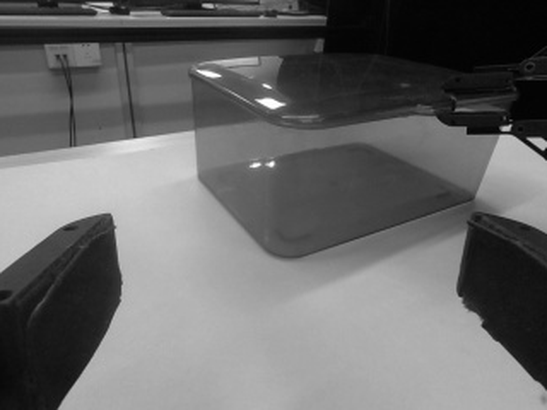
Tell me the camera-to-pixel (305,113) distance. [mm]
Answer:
214 millimetres
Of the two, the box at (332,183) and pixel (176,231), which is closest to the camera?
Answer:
The box at (332,183)
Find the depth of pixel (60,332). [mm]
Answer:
65 millimetres
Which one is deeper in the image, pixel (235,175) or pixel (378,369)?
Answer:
Pixel (235,175)
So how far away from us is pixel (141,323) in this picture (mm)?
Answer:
201 millimetres
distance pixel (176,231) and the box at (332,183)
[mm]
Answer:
123 millimetres
